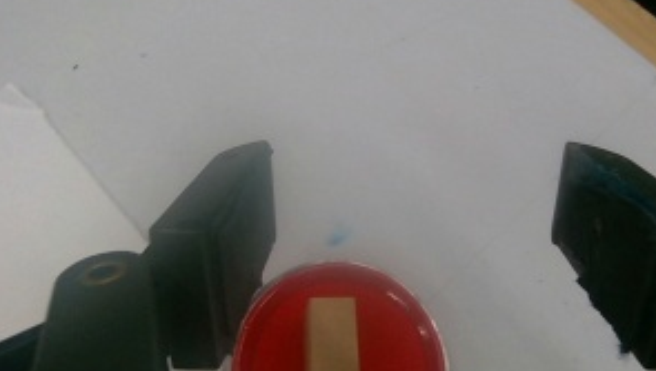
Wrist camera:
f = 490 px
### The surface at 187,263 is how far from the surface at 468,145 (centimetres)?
Roughly 20.5cm.

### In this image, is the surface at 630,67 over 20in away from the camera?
No.

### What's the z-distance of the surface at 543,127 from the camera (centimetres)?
Roughly 26.7cm.

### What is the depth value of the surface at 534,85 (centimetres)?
Roughly 28.4cm.

